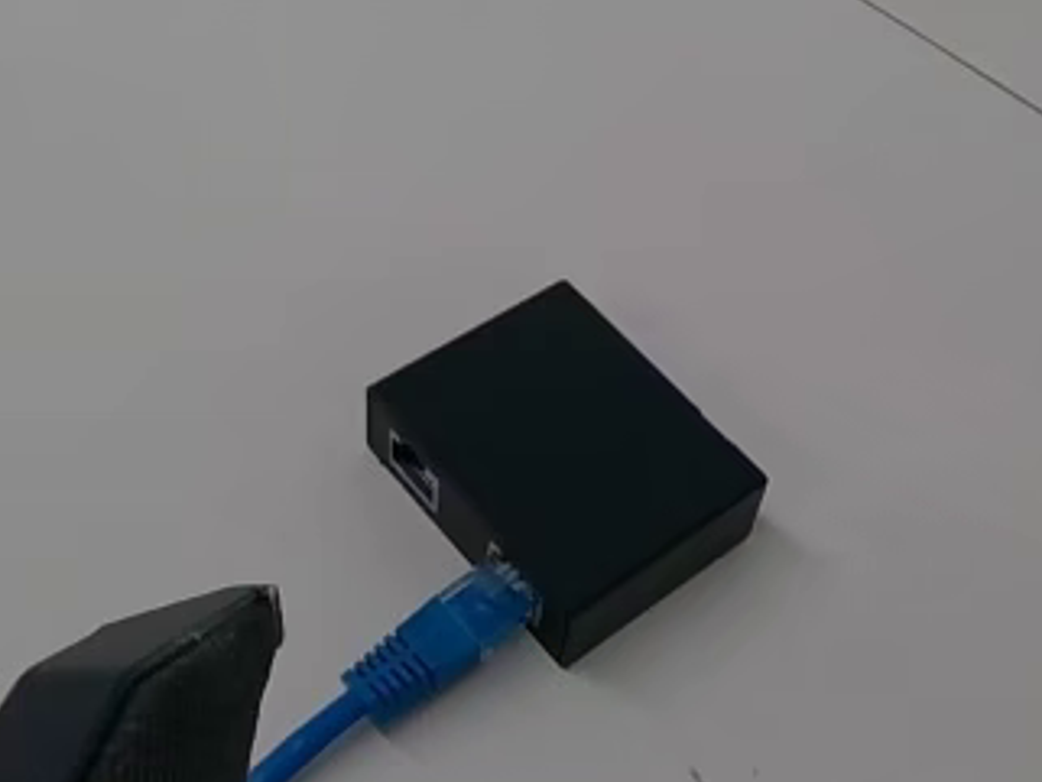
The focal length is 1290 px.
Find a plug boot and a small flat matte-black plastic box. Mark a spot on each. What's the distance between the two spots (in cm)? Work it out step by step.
Plug boot: pixel (430, 644), depth ≈ 18.5 cm
Small flat matte-black plastic box: pixel (569, 507), depth ≈ 19.4 cm
Gap across the image ≈ 2.8 cm
Depth gap = 19.4 - 18.5 = 0.9 cm
Distance = √(gap across the image² + depth gap²) = √(2.8² + 0.9²) = 2.9 cm
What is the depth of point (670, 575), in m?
0.201
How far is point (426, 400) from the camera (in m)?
0.200
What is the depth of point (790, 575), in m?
0.213
